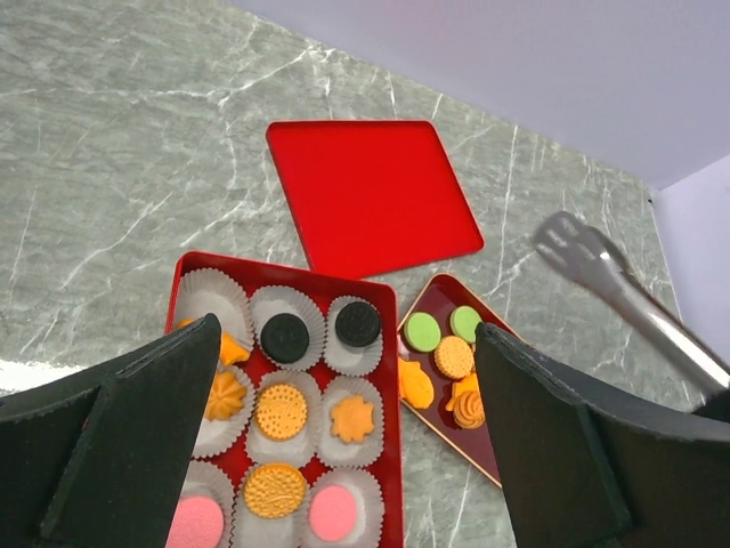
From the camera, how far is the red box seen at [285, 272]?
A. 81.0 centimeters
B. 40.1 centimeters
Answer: B
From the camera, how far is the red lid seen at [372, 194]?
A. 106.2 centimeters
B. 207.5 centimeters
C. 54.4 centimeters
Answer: C
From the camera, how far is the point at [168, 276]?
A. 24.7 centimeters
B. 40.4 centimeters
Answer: B
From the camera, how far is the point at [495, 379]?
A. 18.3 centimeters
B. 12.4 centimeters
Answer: B
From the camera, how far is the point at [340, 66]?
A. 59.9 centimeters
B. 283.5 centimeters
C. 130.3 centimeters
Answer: A
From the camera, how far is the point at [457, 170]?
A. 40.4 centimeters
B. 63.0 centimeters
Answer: B
